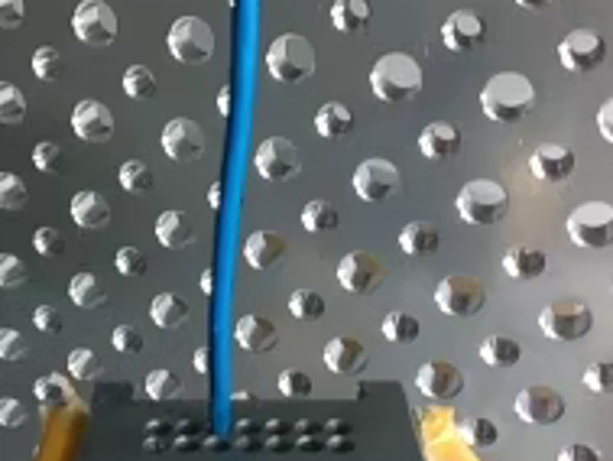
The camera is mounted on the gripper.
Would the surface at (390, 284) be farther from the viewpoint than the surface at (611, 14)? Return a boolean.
true
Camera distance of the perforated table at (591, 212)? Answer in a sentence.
Measured from the camera, the perforated table at (591, 212) is 185 mm away.
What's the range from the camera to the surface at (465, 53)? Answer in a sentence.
Measured from the camera, the surface at (465, 53) is 178 mm away.
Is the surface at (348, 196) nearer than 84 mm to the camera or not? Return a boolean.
false
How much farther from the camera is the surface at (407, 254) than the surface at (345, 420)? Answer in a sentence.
With the surface at (345, 420) set to zero depth, the surface at (407, 254) sits at 80 mm.
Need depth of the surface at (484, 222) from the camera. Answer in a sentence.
From the lens, the surface at (484, 222) is about 189 mm away.
